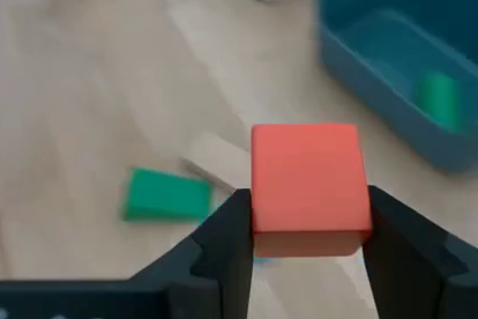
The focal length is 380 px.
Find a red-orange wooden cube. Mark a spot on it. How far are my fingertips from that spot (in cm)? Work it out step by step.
Where the fingertips would meet: pixel (301, 202), depth ≈ 10.9 cm
Red-orange wooden cube: pixel (310, 191), depth ≈ 9.5 cm
Ahead = object depth - fingertip depth = 9.5 - 10.9 = -1.4 cm
Right of the fingertips ≈ 0.1 cm
Down from the fingertips ≈ -0.5 cm
Straight-line distance = sqrt(ahead^2 + right^2 + down^2) = sqrt((-1.4)^2 + 0.1^2 + (-0.5)^2) = 1.5 cm
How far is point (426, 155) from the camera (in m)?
0.28
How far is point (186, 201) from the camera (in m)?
0.26
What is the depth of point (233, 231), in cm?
7.7
